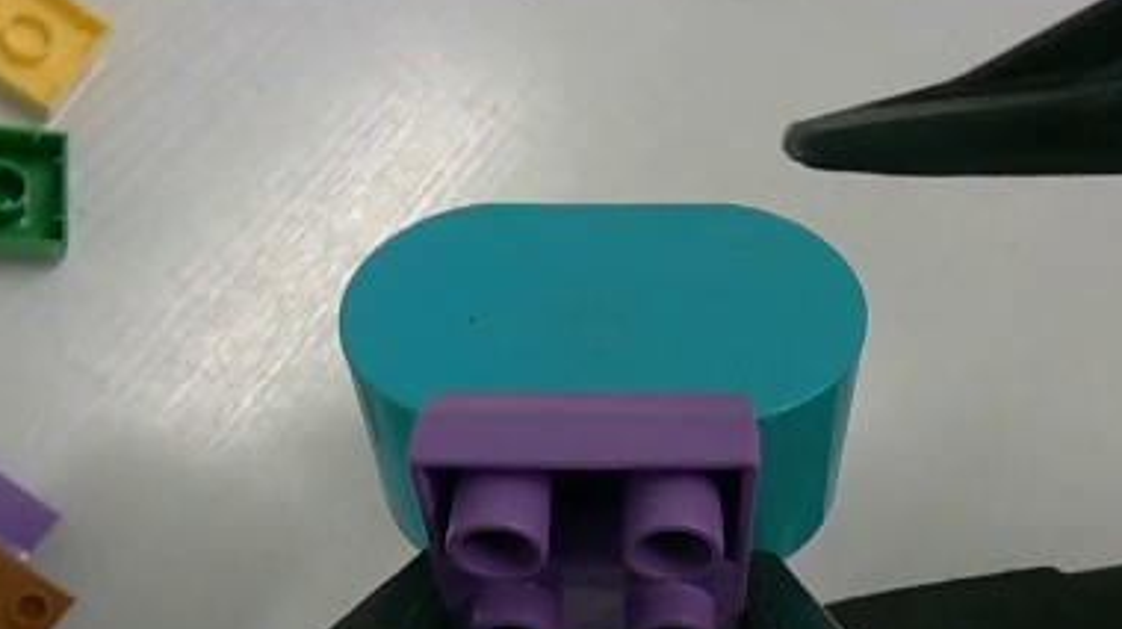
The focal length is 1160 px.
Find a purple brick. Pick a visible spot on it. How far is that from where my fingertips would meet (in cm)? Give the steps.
Where the fingertips would meet: pixel (597, 573), depth ≈ 14.9 cm
Purple brick: pixel (586, 518), depth ≈ 11.2 cm
Ahead = object depth − fingertip depth = 11.2 − 14.9 = -3.7 cm
Right of the fingertips ≈ 0.0 cm
Down from the fingertips ≈ -0.9 cm
Total distance = √(ahead² + right² + down²) = √((-3.7)² + 0.0² + (-0.9)²) = 3.8 cm
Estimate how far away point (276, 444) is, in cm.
35.2
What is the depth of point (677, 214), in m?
0.149
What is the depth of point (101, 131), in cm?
33.3
